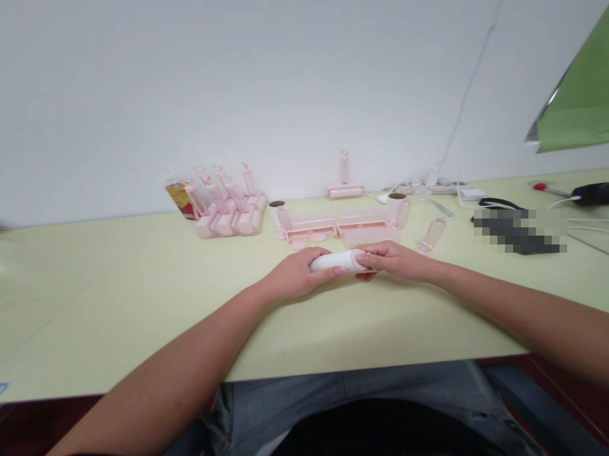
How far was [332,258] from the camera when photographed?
0.340 m

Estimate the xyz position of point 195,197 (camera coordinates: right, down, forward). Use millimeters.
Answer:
(-271, -100, 533)

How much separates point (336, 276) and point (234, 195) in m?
0.385

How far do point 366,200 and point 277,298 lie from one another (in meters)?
0.488

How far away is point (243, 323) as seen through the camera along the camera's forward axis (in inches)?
10.61

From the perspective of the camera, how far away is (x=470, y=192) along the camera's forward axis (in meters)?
0.587

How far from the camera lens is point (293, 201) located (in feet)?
2.300

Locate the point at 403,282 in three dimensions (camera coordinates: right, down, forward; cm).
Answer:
(17.2, 12.6, 34.5)

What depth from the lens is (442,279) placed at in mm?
272

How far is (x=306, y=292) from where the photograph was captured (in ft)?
0.962

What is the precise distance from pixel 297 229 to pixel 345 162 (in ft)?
1.035

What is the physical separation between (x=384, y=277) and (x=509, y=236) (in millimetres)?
306

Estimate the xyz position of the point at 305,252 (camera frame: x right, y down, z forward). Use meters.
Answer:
(0.002, 0.053, 0.337)

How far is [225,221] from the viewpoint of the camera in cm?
54.4

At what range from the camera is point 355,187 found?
676 mm

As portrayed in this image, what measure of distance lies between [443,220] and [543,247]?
0.707 feet

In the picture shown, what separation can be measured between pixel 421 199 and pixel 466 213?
0.127m

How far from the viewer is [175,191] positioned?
2.007 ft
